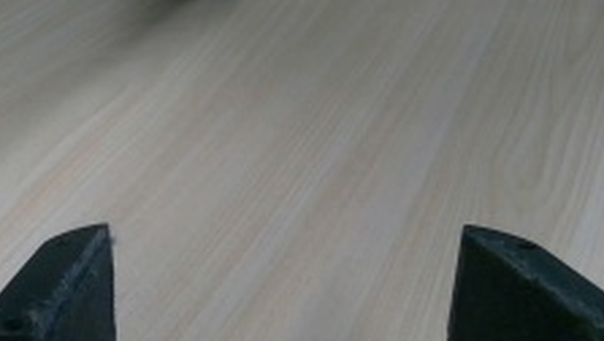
Input: What's the z-distance of the surface at (242, 236) from the camera? No need to be exact. Tell me briefly.
Output: Estimated at 19 centimetres.
Input: Depth-wise, which is further back, the surface at (413, 144) or the surface at (204, 20)? Answer in a sentence.
Output: The surface at (204, 20) is more distant.
Input: Work out how far the surface at (39, 150) is from the camera's viewpoint. No need to be exact. Tell me briefly.
Output: Close to 21 centimetres.
Input: Estimate how far from the lens the surface at (518, 120) is. No need to be exact. Answer in a sentence.
Output: That's 27 centimetres.
